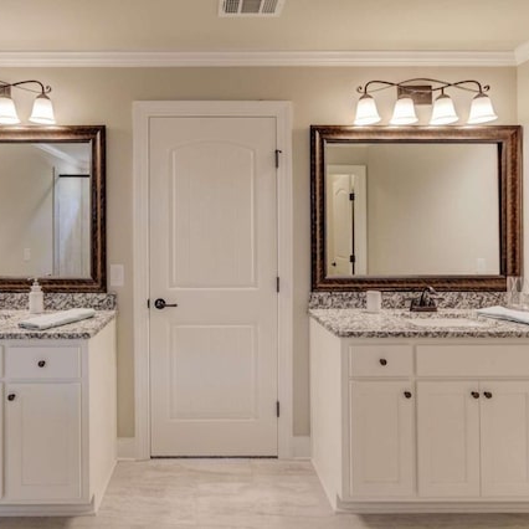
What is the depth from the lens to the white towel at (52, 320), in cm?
252.5
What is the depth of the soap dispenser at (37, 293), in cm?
284.6
